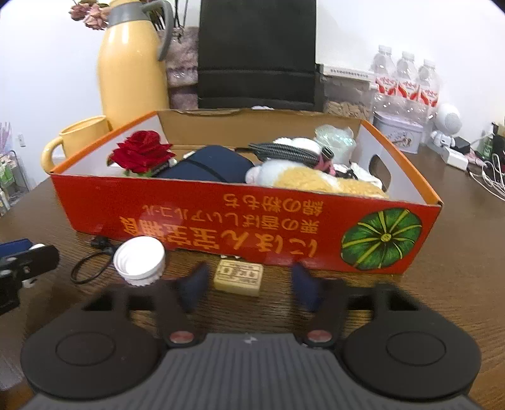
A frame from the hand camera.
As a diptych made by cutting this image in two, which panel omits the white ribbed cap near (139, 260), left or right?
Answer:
Right.
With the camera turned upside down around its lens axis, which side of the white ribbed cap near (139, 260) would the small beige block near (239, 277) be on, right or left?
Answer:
Left.
